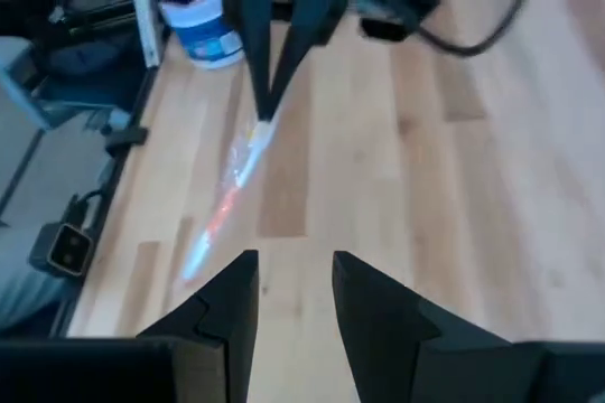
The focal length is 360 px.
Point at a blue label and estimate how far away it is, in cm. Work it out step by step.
Position in the image: (210, 40)
Edges: (204, 23), (213, 61)
Apparent size = √((213 - 204)² + (61 - 23)²) = 39 px
Physical size ≈ 4.9 cm
Depth = focal length · physical size / apparent size = 360 · 4.9 / 39 = 45.2 cm
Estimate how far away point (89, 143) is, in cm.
187.6
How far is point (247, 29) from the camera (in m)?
0.213
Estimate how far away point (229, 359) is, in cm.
6.1
